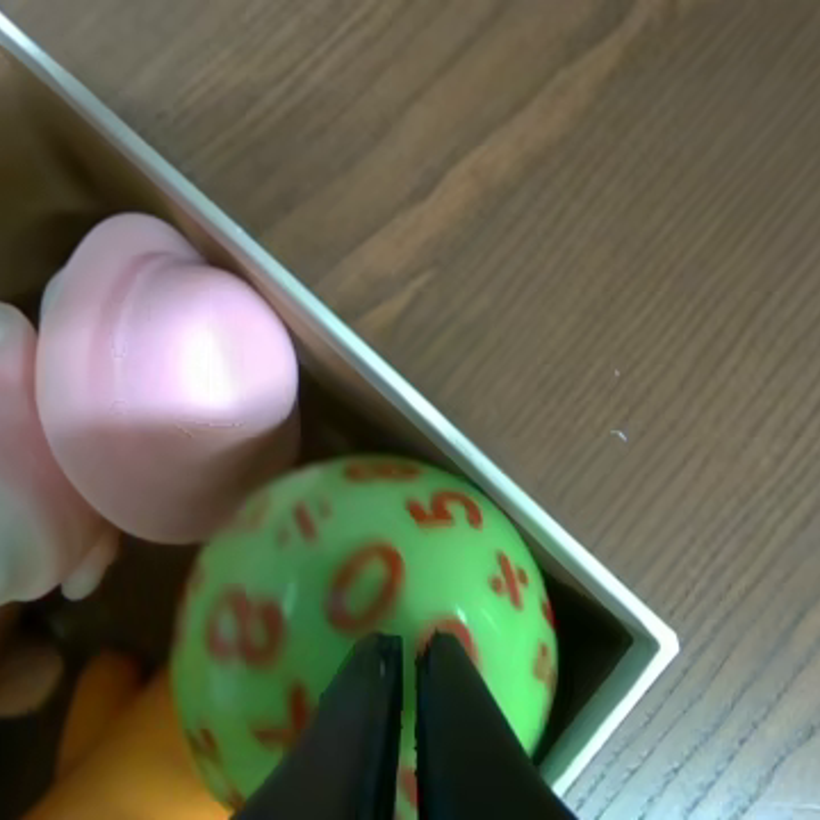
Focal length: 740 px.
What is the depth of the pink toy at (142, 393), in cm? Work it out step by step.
Real size ≈ 4.7 cm
Edge pixels: (64, 472), (249, 287)
Size in the image = √((249 - 64)² + (472 - 287)²) = 262 px
Distance = focal length × real size / size in the image = 740 × 4.7 / 262 = 13.3 cm
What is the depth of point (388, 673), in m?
0.083
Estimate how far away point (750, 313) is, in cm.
23.8
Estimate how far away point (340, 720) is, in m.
0.071
